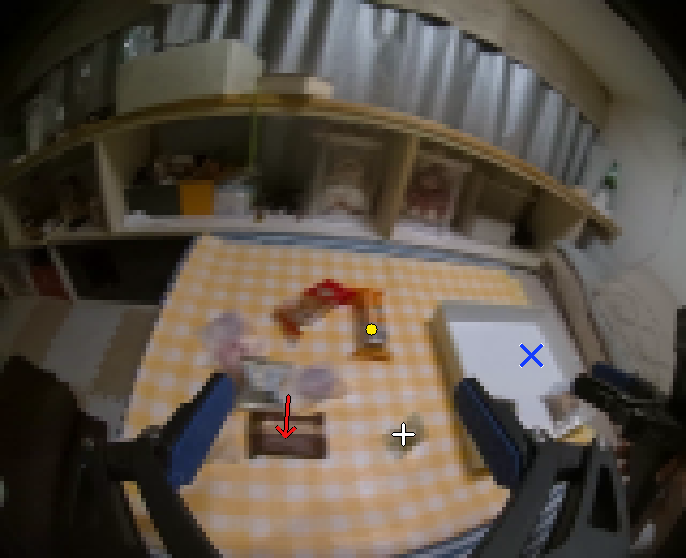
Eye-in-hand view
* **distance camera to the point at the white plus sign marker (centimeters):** 29.8
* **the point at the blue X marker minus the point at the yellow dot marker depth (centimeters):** 6.1
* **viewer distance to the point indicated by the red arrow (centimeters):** 25.9
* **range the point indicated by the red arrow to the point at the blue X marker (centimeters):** 45.9
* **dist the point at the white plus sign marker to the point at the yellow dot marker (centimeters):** 14.7
